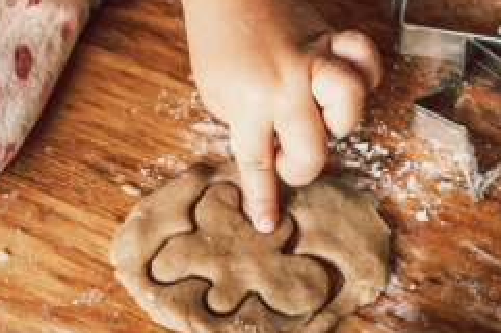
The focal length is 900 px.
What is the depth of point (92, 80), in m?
0.422
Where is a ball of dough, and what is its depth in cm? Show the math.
Pixel: (248, 265)
Endpoints: (111, 254), (387, 263)
Apparent size = √((387 - 111)² + (263 - 254)²) = 276 px
Actual size ≈ 11.5 cm
Distance from the camera = focal length × actual size / apparent size = 900 × 11.5 / 276 = 37.5 cm
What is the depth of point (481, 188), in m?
0.383
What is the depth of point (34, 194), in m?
0.392
